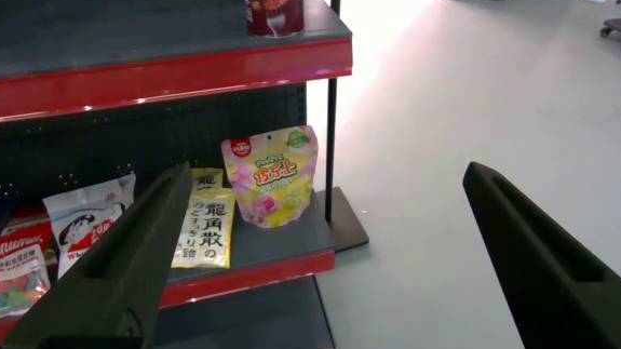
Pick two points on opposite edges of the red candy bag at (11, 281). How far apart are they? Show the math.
Physical size ≈ 15.3 cm
Edges: (11, 314), (13, 233)
Size in the image = √((13 − 11)² + (314 − 233)²) = 81 px
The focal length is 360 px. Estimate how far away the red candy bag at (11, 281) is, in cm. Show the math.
Depth = focal length × physical size / size in the image = 360 × 15.3 / 81 = 68.0 cm
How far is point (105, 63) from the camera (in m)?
0.35
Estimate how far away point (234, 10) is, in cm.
45.7
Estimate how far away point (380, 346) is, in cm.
107.7
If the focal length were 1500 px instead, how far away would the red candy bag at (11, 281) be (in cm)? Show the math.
Depth = focal length × physical size / size in the image = 1500 × 15.3 / 81 = 283.3 cm
